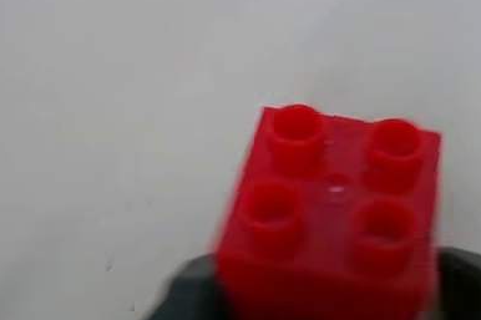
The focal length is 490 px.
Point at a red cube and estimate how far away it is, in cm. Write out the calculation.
Location: (333, 235)
Endpoints: (230, 211), (434, 258)
Span in pixels = √((434 − 230)² + (258 − 211)²) = 209 px
Real span ≈ 3.2 cm
Depth = focal length × real span / span in pixels = 490 × 3.2 / 209 = 7.5 cm
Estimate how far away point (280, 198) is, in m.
0.08
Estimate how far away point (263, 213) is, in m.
0.08
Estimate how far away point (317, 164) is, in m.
0.08
